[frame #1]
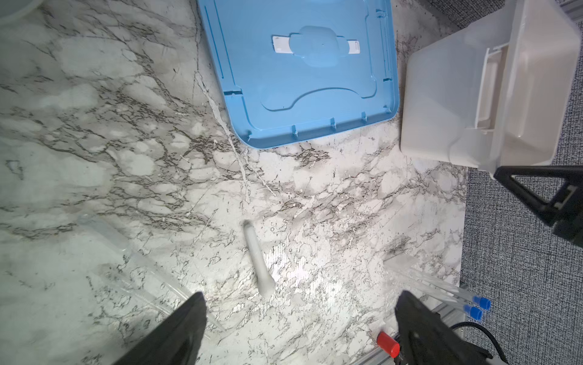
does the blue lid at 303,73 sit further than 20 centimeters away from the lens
Yes
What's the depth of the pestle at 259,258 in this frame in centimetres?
27.4
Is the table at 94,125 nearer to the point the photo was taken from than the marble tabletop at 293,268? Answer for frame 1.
Yes
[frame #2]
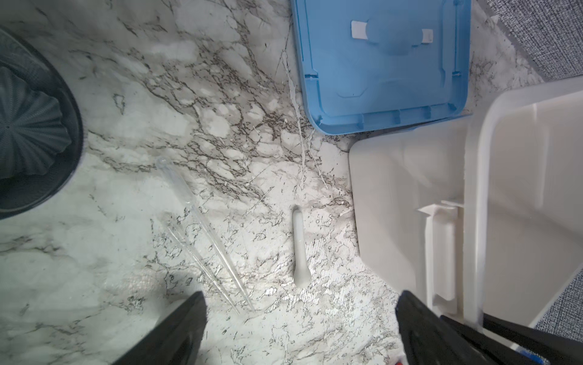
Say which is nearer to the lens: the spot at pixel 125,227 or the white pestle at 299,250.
spot at pixel 125,227
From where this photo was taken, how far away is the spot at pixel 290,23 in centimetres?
23.9
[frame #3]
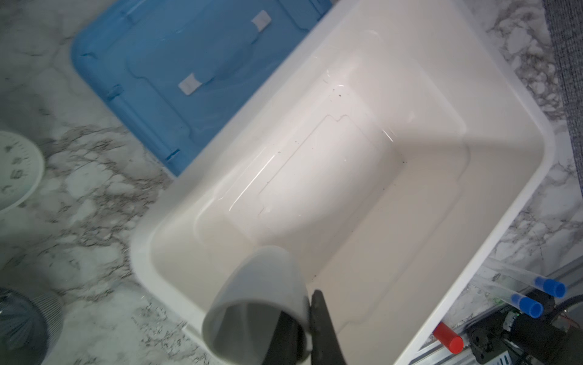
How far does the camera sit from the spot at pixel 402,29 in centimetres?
20.9
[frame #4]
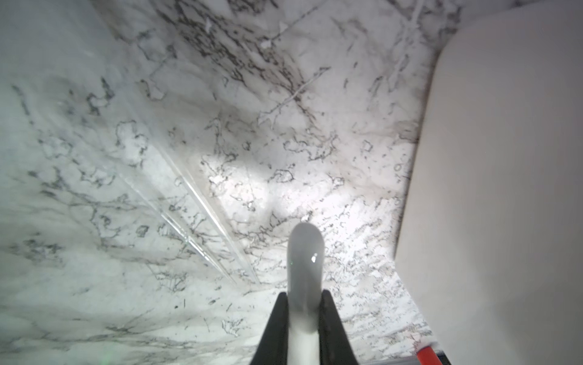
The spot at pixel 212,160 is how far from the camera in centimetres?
11.3
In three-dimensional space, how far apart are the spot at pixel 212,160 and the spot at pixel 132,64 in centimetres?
4.9
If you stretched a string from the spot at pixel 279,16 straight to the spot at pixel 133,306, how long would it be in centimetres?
19.7
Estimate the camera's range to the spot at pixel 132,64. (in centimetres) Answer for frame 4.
8.6
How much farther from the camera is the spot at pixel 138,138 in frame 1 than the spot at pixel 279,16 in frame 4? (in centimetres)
12.1
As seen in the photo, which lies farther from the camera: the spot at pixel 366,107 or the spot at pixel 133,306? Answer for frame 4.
spot at pixel 133,306
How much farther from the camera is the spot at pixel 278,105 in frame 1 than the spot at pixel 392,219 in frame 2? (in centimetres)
4.2
